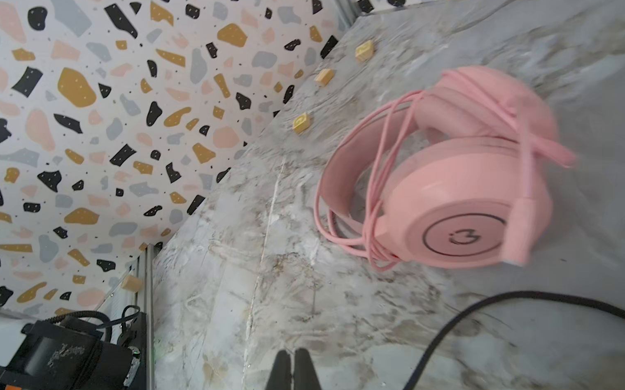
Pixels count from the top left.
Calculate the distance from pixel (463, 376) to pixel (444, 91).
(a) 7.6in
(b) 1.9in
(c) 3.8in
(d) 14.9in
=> (a) 7.6in
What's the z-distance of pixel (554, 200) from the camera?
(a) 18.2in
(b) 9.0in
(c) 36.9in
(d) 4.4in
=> (b) 9.0in
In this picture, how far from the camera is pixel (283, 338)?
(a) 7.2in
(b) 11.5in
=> (b) 11.5in
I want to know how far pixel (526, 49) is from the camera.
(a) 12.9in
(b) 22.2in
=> (a) 12.9in
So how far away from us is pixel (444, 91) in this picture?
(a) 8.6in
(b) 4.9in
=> (a) 8.6in
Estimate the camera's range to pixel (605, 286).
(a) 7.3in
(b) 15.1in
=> (a) 7.3in
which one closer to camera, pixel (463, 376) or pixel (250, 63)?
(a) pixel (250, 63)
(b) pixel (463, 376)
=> (b) pixel (463, 376)
